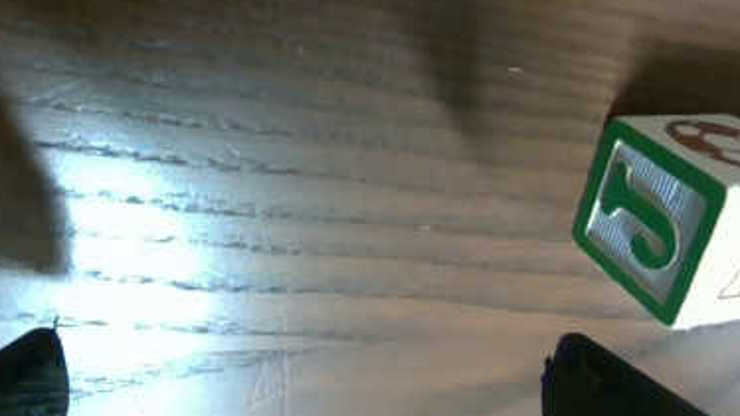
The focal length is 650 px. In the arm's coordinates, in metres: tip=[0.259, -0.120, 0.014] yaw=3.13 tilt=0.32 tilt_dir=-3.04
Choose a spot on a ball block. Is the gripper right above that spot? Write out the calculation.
Ball block: pixel (709, 214)
Where the gripper would land: (258, 263)
Error right in the picture ≈ 0.057 m
Error up in the picture ≈ 0.023 m
Picture right, in the arm's axes = (cos(yaw), sin(yaw)) = (cos(3.13), sin(3.13)) = (-1.000, 0.012)
Picture up, in the arm's axes = (-sin(yaw), cos(yaw)) = (-0.012, -1.000)
Move = error right × picture right + error up × picture up = 0.057 × (-1.000, 0.012) + 0.023 × (-0.012, -1.000) = (-0.057, -0.022) m
Target = tip + move = (0.259, -0.120) + (-0.057, -0.022) = (0.202, -0.142) m
Distance to move = √((-0.057)² + (-0.022)²) = 0.061 m
Lined up (within 0.02 m)? 0.061 ≥ 0.02, so no
